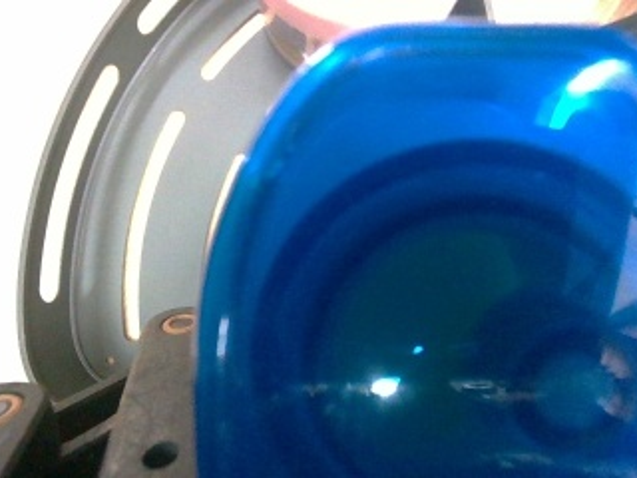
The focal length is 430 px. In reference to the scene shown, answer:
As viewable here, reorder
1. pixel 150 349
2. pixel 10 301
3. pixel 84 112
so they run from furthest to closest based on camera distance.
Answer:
pixel 10 301 → pixel 84 112 → pixel 150 349

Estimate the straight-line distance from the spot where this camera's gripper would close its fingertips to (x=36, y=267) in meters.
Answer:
0.15

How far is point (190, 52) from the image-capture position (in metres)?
0.22

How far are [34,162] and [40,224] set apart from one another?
2.16 inches

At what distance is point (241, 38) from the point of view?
22.0 cm

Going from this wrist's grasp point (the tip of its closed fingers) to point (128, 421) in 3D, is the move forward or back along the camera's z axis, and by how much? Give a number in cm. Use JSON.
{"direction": "back", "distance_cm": 5.8}

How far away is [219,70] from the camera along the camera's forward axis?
0.719 feet

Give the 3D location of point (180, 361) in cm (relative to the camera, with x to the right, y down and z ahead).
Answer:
(-2.2, 1.9, 6.8)

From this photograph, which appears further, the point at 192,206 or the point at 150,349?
the point at 192,206

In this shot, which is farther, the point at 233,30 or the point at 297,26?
the point at 233,30

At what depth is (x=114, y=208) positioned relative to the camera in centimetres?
21.9

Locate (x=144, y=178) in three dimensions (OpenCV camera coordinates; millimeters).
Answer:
(-88, -31, 220)

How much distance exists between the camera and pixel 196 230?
0.22m

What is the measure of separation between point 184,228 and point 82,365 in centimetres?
8.3

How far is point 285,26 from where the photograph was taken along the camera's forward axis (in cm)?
18.0

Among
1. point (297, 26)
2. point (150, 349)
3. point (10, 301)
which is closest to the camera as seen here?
point (150, 349)

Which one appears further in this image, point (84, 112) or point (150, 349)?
point (84, 112)

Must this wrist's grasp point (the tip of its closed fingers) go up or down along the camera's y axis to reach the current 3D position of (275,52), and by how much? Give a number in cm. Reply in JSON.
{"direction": "up", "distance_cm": 10.2}

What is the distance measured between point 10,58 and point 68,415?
0.23 meters

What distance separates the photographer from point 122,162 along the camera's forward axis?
8.63 inches

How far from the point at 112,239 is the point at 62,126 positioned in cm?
6.0

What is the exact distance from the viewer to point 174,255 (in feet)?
0.72

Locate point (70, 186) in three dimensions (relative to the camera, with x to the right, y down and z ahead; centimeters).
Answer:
(-12.0, -2.6, 20.8)

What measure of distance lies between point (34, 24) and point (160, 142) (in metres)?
0.09

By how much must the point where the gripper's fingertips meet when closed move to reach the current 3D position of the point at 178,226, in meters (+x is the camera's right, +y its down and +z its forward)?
(-0.081, -0.014, 0.105)

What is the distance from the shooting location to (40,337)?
19.0 centimetres
